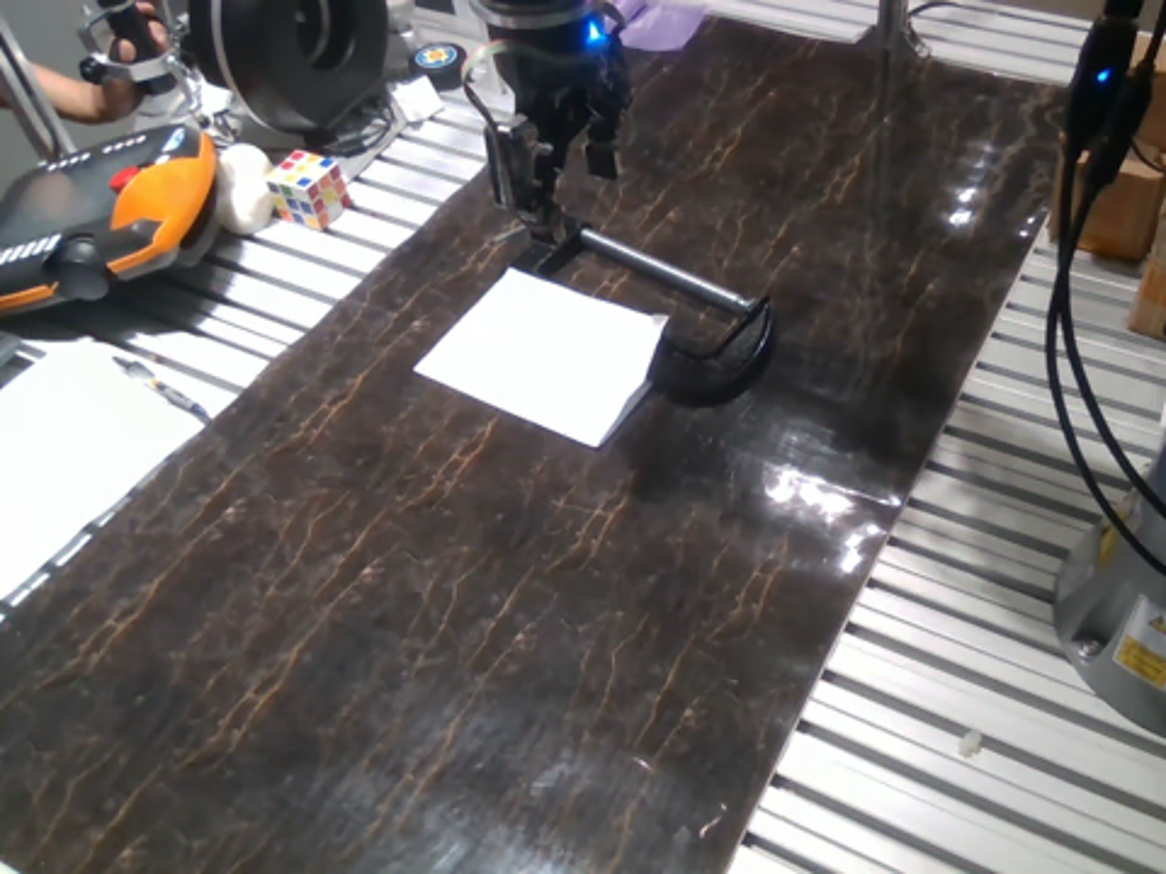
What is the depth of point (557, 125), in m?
0.744
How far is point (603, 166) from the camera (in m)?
0.845
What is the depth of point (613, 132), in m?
0.823
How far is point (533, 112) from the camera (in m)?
0.725
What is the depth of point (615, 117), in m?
0.813
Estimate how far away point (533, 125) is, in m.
0.729
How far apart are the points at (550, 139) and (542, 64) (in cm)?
6.0
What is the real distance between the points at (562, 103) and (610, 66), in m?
0.064
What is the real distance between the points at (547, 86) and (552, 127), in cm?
3.7
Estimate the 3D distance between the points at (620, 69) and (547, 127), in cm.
9.2
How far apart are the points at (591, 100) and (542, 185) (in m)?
0.068
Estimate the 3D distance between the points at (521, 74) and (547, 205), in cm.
9.4
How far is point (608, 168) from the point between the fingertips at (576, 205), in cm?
4.2
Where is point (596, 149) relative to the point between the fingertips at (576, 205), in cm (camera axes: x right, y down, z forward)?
1.3, -4.4, 1.0
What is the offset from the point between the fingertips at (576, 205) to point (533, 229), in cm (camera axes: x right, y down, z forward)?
-2.5, 2.6, -4.4
